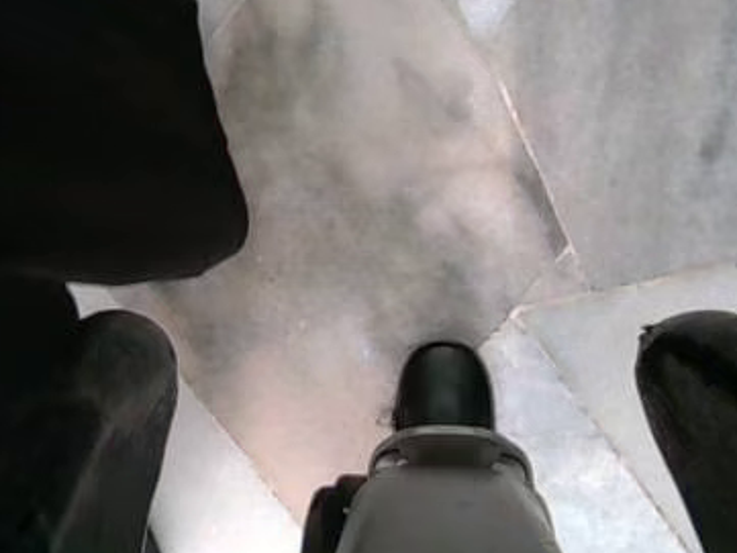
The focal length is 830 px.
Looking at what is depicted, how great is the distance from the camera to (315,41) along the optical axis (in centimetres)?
62.3

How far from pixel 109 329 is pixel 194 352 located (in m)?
0.554

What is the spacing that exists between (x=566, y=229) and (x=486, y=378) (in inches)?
4.76

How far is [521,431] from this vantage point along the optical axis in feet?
2.016

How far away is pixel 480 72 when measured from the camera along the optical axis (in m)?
0.612

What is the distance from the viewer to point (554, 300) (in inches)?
24.01

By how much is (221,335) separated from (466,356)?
187 millimetres

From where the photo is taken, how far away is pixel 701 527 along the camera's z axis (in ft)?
0.311

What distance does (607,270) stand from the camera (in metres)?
0.606

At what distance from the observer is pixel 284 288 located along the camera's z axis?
62.7cm

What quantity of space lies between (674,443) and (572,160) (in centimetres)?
52.8

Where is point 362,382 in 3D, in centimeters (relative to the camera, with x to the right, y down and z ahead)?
(-0.6, 8.0, 62.4)

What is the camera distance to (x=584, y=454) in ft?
2.006

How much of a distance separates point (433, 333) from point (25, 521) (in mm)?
562

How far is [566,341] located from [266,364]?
0.727 ft

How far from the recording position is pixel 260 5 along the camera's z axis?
627 millimetres

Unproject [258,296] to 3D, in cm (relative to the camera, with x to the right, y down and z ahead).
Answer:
(-8.6, 1.6, 62.9)

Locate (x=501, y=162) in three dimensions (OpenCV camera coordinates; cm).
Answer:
(9.5, -8.3, 61.1)
